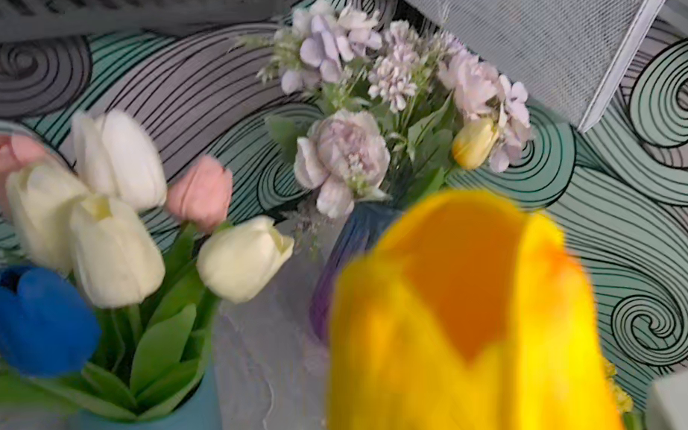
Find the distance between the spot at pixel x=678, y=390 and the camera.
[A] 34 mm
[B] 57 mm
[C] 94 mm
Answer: [C]
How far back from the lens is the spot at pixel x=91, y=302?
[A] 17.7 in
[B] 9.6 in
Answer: [B]
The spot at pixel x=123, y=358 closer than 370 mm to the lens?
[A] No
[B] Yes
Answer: [B]
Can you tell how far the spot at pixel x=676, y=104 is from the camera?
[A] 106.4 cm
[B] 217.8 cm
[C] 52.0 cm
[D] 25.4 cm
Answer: [C]
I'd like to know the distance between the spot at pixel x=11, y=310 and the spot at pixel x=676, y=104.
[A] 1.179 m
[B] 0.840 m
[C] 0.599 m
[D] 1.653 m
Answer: [C]
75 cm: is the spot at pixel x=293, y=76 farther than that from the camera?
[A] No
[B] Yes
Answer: [A]
